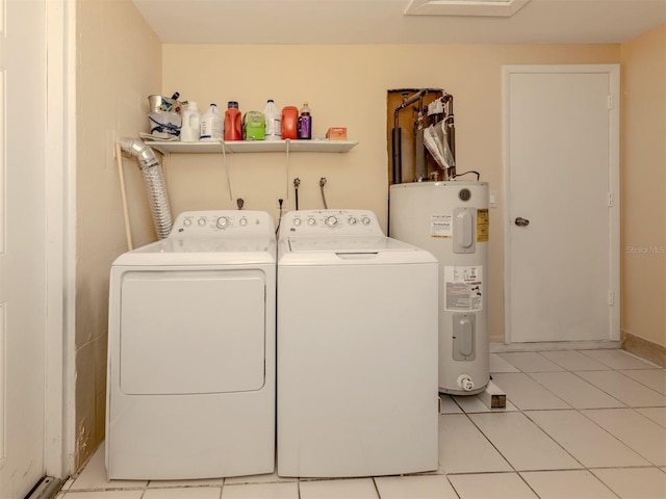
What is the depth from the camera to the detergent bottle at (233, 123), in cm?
268.2
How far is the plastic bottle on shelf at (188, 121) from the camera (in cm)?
264.8
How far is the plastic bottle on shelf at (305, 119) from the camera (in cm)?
269.1
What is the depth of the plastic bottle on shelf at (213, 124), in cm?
262.3
